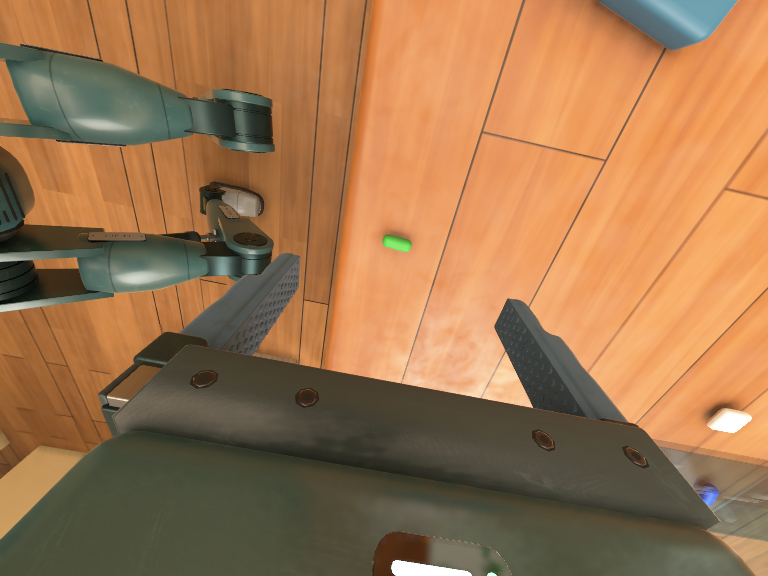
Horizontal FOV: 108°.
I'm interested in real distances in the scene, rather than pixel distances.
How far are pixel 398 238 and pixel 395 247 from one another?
0.035 ft

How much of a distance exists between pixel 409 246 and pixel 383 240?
31mm

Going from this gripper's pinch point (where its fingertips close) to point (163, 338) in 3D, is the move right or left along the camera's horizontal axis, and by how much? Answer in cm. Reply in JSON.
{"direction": "left", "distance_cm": 6.8}

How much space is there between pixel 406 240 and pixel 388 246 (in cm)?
2.2

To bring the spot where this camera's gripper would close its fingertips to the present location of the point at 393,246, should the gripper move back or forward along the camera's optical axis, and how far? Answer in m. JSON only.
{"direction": "forward", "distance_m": 0.169}

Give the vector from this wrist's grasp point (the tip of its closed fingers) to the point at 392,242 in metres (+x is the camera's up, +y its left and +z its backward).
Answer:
(0.054, 0.000, -0.167)

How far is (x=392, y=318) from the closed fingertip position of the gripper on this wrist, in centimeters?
23.6

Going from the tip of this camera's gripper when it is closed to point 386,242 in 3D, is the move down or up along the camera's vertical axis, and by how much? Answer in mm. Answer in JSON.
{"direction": "up", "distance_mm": 54}

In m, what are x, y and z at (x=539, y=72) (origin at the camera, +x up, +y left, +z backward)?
(0.194, -0.140, -0.253)

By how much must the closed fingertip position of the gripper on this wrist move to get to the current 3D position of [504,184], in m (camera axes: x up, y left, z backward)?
(0.112, -0.118, -0.146)

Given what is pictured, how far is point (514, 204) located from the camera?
307 millimetres

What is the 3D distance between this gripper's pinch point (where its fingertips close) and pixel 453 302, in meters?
0.232

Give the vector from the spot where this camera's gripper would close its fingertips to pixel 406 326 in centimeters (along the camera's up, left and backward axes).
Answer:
(-5.1, -2.2, -23.8)

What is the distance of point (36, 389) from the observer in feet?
5.189

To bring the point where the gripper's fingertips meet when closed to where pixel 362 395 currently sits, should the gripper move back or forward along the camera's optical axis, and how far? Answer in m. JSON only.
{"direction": "back", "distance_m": 0.092}

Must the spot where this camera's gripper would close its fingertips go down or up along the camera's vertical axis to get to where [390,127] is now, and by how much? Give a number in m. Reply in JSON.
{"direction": "up", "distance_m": 0.162}

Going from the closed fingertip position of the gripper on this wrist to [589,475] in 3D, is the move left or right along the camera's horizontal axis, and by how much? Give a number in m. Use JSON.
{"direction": "right", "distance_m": 0.030}

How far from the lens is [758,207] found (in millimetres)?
296

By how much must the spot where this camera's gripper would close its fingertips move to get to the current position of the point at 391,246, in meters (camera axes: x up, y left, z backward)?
(0.050, 0.001, -0.170)

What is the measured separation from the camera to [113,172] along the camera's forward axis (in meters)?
1.001
